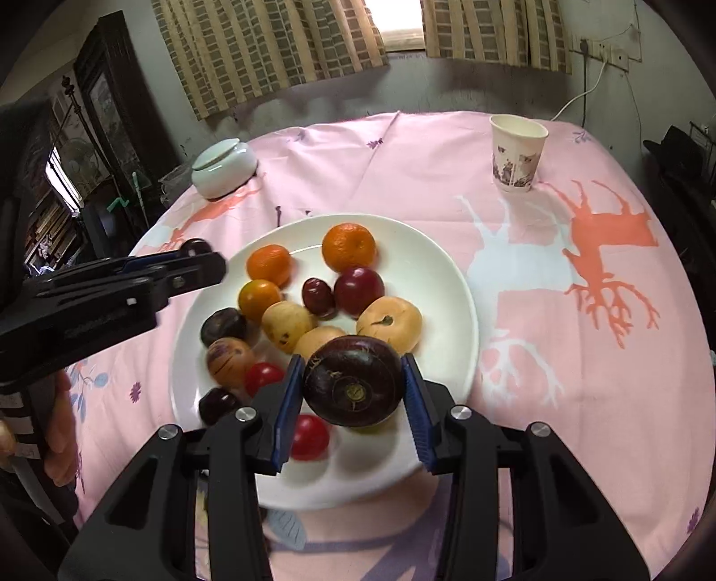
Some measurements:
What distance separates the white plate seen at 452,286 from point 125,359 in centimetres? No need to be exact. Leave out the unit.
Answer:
40
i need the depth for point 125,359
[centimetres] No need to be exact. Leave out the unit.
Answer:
27
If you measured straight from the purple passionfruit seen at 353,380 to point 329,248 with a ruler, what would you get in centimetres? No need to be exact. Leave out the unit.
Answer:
15
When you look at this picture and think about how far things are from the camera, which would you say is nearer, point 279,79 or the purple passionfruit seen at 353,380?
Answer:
purple passionfruit seen at 353,380
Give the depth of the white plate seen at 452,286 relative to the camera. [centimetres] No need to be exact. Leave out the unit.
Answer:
19
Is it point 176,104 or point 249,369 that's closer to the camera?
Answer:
point 249,369
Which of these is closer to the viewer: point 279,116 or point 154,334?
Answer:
point 154,334
